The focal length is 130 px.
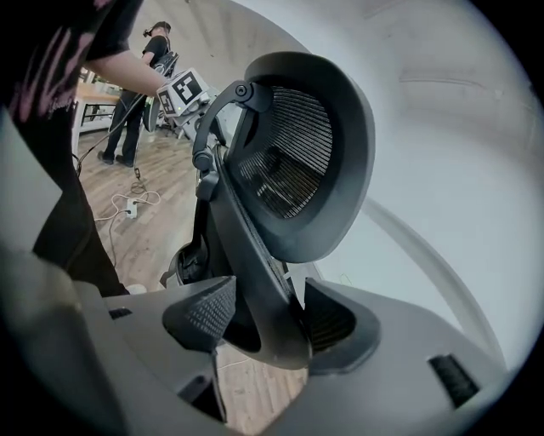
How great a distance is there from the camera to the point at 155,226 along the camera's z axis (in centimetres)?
97.6

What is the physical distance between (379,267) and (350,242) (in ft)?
1.39

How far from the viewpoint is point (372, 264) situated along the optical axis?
1.03 m

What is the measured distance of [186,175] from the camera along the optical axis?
193.3 cm

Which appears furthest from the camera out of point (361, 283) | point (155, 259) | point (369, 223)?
point (369, 223)

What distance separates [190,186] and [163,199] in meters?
0.62

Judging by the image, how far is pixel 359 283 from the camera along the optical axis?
1.04 metres

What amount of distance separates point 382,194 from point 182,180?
2709 mm

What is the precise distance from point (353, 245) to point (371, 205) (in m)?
0.52

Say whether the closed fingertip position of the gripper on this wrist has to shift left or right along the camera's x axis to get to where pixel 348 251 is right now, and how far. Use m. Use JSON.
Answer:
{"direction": "right", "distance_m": 0.852}

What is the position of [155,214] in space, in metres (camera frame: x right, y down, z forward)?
(-1.225, -0.023, 1.057)

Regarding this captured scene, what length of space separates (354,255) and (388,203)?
642 millimetres

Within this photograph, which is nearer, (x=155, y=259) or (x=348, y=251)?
(x=155, y=259)

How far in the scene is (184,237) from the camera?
45.62 inches

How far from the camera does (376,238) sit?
1106mm

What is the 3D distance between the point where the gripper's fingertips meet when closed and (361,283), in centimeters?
139.9

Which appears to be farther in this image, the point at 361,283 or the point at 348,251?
the point at 348,251

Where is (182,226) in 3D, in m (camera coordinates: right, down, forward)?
(-0.991, 0.106, 1.231)

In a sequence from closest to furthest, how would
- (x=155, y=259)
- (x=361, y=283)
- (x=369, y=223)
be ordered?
(x=155, y=259)
(x=361, y=283)
(x=369, y=223)

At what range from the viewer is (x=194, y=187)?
6.139 ft

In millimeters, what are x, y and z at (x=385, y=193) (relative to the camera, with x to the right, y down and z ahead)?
(1160, -234, 1069)

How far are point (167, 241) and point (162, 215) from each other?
0.33 meters

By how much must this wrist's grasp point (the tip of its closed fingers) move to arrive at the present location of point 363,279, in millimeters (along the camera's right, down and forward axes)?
(886, 565, 920)

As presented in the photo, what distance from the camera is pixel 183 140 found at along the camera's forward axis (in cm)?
289.5

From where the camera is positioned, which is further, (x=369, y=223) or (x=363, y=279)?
(x=369, y=223)

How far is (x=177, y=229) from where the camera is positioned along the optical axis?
1156mm
